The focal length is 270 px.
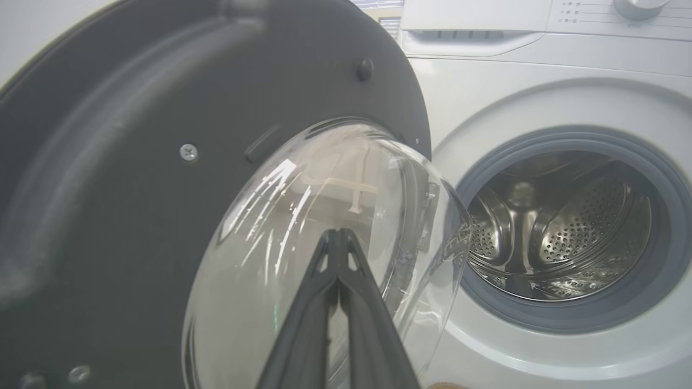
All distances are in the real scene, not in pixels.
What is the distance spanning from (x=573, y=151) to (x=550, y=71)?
10.9 cm

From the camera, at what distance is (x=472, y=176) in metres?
0.400

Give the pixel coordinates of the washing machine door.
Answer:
[108,189]

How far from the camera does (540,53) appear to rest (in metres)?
0.329

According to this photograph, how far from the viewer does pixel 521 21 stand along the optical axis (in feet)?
1.089

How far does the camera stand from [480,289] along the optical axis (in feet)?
1.475

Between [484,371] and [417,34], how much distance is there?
576 millimetres

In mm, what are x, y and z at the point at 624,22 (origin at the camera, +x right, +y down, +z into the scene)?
(328, -195, 287)

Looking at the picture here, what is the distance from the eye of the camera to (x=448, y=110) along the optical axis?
38.3 cm

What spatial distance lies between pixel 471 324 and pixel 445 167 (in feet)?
0.949

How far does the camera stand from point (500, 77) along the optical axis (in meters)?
0.352

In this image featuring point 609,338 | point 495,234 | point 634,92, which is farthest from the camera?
point 495,234

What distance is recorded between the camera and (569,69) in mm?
318

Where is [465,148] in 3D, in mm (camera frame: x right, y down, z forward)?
(179, -59, 393)

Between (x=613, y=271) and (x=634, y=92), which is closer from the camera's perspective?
(x=634, y=92)

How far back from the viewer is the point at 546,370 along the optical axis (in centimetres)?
42.2

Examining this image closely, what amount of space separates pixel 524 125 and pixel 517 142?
0.98 inches

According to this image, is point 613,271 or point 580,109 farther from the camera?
point 613,271
